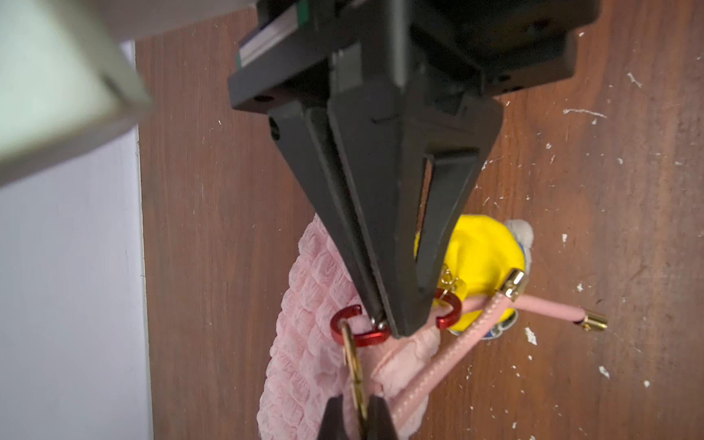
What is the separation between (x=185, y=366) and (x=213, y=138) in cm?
31.8

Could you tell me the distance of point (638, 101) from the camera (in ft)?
0.574

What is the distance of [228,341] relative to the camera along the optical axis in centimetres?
35.7

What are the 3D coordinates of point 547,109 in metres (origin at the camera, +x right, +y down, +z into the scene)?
(0.143, -0.075, 0.200)

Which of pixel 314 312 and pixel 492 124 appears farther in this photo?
pixel 314 312

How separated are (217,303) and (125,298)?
23.6 centimetres

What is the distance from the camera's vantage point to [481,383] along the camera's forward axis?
21.5 centimetres

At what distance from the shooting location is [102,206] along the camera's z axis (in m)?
0.443

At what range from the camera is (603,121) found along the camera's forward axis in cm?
18.3

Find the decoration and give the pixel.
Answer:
(482, 254)

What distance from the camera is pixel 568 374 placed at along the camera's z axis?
0.624 feet

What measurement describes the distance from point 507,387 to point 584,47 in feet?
0.788

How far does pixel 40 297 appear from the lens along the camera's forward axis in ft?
1.308

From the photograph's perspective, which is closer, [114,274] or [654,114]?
[654,114]

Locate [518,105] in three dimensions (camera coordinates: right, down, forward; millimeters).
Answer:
(127, -81, 210)

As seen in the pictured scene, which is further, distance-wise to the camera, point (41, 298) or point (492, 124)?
point (41, 298)

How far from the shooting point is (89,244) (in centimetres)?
43.5

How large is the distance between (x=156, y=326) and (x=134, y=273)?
95 millimetres
